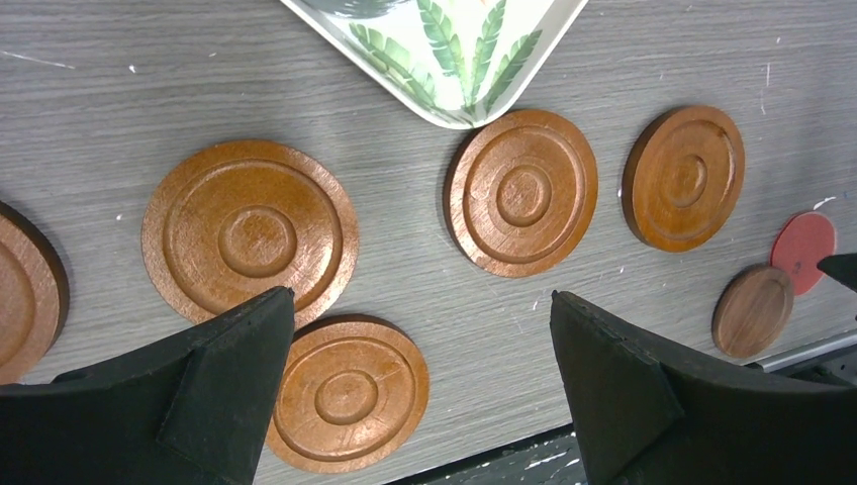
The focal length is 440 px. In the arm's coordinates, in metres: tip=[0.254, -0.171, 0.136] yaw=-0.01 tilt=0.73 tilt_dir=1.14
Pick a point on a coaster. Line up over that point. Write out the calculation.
Coaster: at (251, 217)
Going straight down, the gripper lands at: (357, 237)
Gap right in the image ≈ -0.056 m
Gap up in the image ≈ 0.014 m
Image right, in the arm's axes = (cos(yaw), sin(yaw)) = (cos(-0.01), sin(-0.01)) = (1.000, -0.010)
Image up, in the arm's axes = (-sin(yaw), cos(yaw)) = (0.010, 1.000)
Move = gap right × image right + gap up × image up = -0.056 × (1.000, -0.010) + 0.014 × (0.010, 1.000) = (-0.056, 0.015) m
Target = tip + move = (0.254, -0.171) + (-0.056, 0.015) = (0.198, -0.156) m
Distance to move = √((-0.056)² + 0.015²) = 0.058 m
Lined up already (within 0.02 m)? 0.058 ≥ 0.02, so no
